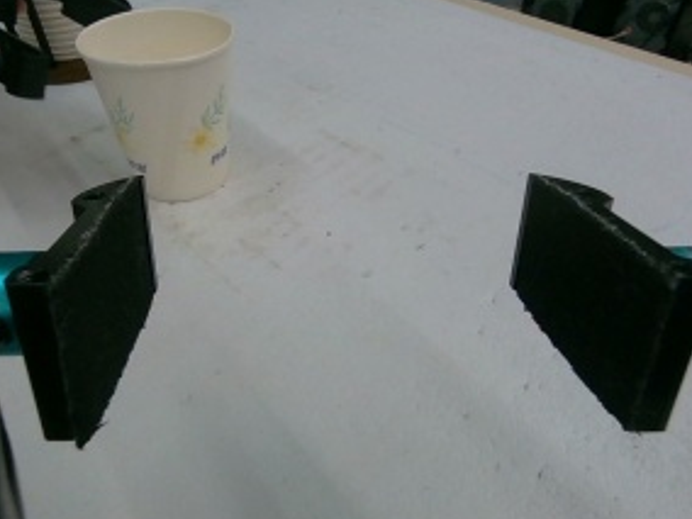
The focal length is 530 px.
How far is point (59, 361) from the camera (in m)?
0.075
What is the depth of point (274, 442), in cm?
18.5
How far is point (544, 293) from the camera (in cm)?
10.4
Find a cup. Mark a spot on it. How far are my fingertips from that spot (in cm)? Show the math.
Where the fingertips would meet: at (333, 269), depth: about 11.2 cm
Cup: at (164, 130), depth: about 25.1 cm
Forward = object depth - fingertip depth = 25.1 - 11.2 = 13.9 cm
Right of the fingertips: about -6.9 cm
Down from the fingertips: about -5.8 cm
Distance = sqrt(forward^2 + right^2 + down^2) = sqrt(13.9^2 + (-6.9)^2 + (-5.8)^2) = 16.6 cm
